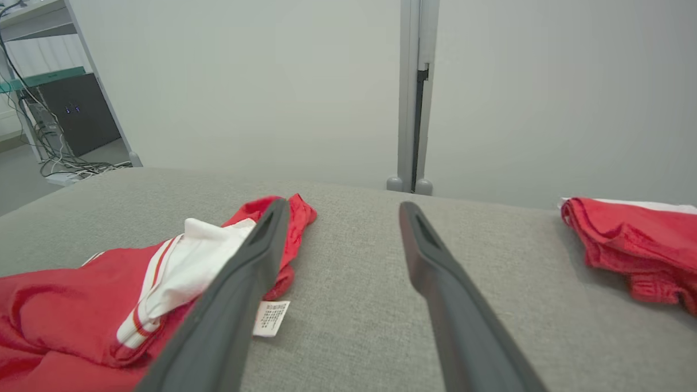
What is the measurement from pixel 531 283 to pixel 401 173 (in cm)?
45.9

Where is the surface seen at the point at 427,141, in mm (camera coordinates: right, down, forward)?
(174, -120, 614)

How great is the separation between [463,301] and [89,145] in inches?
95.83

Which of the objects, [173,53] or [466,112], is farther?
[173,53]

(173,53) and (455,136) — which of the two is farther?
(173,53)

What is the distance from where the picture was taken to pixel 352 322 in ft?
0.691

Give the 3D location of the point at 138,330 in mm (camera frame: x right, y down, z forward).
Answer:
(-128, 82, 166)

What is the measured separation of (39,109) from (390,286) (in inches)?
93.38

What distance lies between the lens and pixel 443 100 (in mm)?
560

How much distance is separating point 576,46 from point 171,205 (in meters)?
0.682

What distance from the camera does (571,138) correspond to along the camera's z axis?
0.513 metres

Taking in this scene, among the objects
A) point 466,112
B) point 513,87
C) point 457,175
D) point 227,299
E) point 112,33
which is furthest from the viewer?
point 112,33

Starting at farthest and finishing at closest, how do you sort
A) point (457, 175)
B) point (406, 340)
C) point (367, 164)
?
point (367, 164) → point (457, 175) → point (406, 340)

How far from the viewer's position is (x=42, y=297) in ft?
0.623

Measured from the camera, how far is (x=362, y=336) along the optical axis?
0.659 feet

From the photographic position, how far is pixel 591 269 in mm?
244

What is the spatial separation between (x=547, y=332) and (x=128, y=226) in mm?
454

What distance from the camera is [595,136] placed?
497 mm

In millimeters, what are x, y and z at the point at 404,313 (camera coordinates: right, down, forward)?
(44, 91, 216)

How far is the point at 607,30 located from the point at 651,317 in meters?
0.456

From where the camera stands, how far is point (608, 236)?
8.72 inches

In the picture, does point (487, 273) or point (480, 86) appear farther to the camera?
point (480, 86)

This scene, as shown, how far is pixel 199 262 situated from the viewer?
0.201 meters
